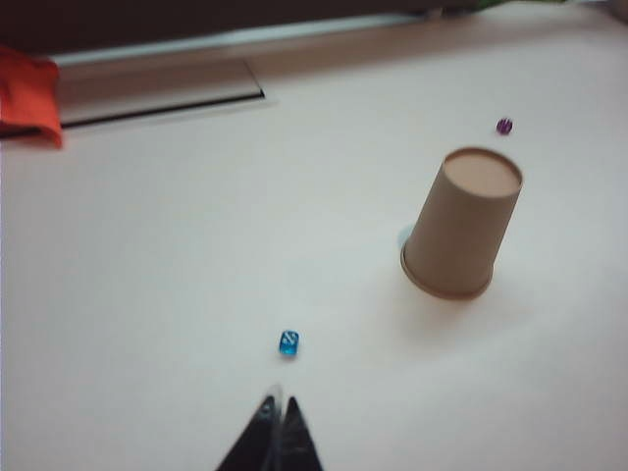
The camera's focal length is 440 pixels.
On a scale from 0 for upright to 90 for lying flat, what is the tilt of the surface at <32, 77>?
Roughly 69 deg

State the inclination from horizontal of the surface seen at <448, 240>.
Roughly 86 deg

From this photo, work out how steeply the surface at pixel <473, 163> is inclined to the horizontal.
Roughly 2 deg

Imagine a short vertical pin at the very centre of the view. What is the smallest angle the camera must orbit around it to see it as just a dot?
Roughly 43 deg

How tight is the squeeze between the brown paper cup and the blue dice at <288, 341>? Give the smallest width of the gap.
Roughly 10.3 cm

